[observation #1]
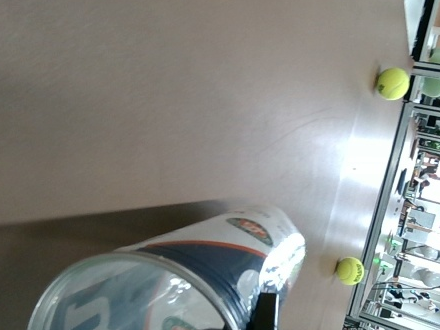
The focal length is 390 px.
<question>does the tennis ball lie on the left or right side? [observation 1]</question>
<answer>right</answer>
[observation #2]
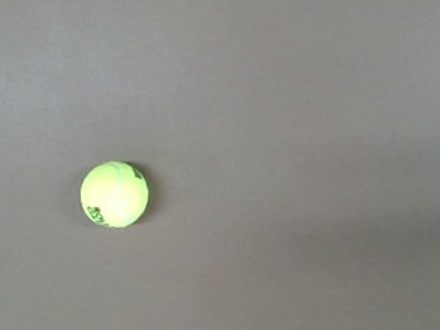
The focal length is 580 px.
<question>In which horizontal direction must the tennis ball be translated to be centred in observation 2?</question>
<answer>right</answer>
